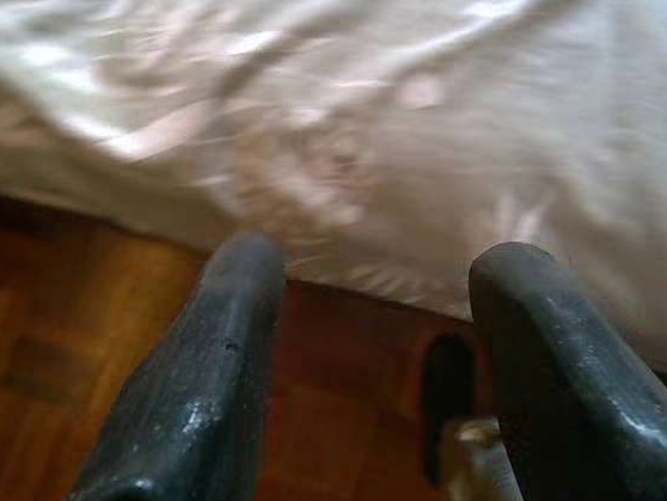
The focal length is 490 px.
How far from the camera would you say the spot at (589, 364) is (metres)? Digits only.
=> 0.062
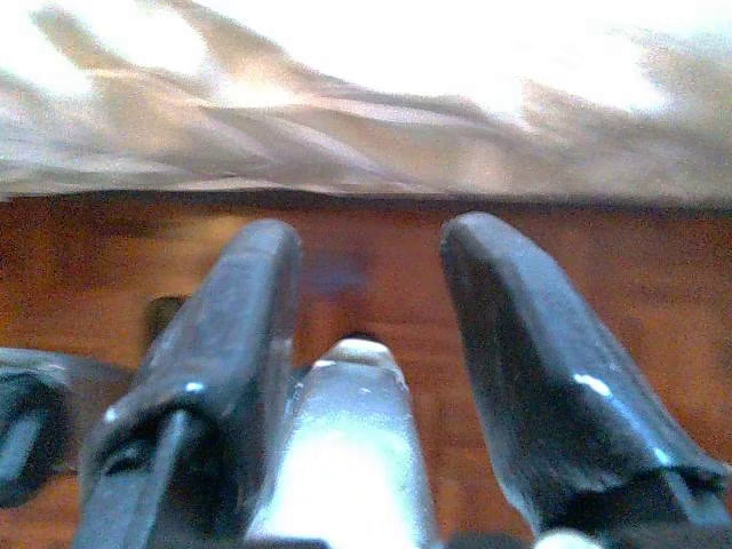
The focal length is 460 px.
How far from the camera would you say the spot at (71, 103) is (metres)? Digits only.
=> 0.284
